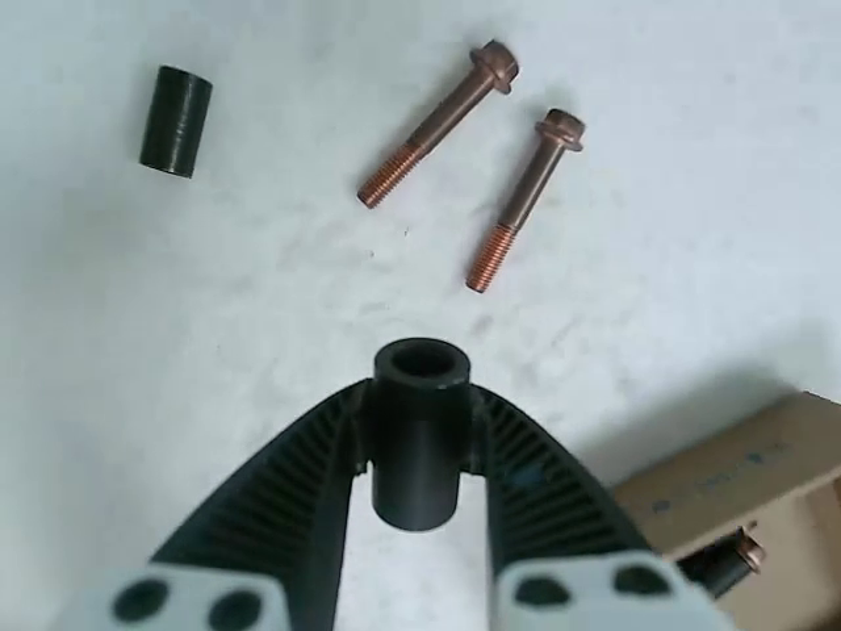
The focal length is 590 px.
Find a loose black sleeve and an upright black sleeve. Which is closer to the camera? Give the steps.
Loose black sleeve: at (174, 120), depth ≈ 19.6 cm
Upright black sleeve: at (421, 441), depth ≈ 11.9 cm
Compare the depths: 11.9 < 19.6
Closer: upright black sleeve
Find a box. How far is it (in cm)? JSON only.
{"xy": [736, 500], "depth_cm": 24.0}
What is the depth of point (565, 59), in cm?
22.6
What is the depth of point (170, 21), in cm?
20.2
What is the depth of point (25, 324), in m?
0.22
